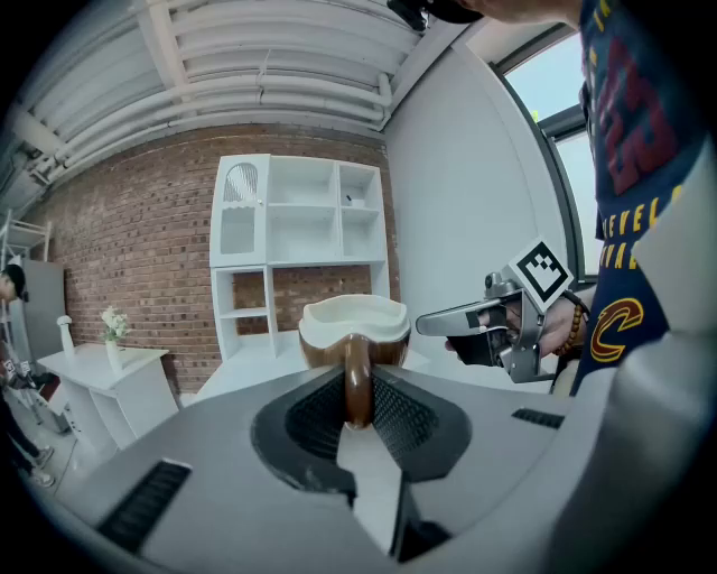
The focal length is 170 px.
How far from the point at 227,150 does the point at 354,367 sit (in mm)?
1780

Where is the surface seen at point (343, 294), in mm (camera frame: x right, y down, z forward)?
(-119, 85, 1295)

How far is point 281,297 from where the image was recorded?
3.685 ft

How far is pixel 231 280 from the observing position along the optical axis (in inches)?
35.87

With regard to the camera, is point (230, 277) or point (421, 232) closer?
point (230, 277)

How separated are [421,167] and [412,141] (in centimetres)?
30.0

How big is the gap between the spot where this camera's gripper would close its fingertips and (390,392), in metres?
0.034

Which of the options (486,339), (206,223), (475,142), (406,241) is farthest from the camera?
(406,241)

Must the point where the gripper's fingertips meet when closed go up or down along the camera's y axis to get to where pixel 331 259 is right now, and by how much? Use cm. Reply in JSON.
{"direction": "up", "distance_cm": 18.8}

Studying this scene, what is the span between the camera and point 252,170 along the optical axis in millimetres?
771

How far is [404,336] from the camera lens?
0.127 m

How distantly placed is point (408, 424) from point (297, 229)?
47.71 inches

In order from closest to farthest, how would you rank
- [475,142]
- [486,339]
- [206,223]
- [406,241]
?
[486,339], [475,142], [206,223], [406,241]

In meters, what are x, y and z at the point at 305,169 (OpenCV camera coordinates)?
(-0.361, -0.765, 0.988)

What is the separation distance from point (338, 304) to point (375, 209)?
1.050 meters

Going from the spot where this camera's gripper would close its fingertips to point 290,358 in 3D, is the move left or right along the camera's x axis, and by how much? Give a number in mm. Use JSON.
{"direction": "left", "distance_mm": 375}

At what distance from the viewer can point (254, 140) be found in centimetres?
103.9

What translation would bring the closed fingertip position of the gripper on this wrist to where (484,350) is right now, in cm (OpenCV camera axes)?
(16.4, 3.9, 8.1)

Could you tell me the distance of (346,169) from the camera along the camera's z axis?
1.017 meters

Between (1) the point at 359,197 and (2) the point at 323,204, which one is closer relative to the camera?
(2) the point at 323,204

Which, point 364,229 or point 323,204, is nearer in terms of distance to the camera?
point 323,204

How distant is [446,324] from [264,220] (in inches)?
36.84

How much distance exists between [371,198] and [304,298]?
2.852ft

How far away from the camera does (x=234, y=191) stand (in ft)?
2.442

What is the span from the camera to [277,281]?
111.3 centimetres

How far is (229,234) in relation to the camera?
2.432ft

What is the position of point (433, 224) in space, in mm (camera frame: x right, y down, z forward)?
(529, -418, 1115)
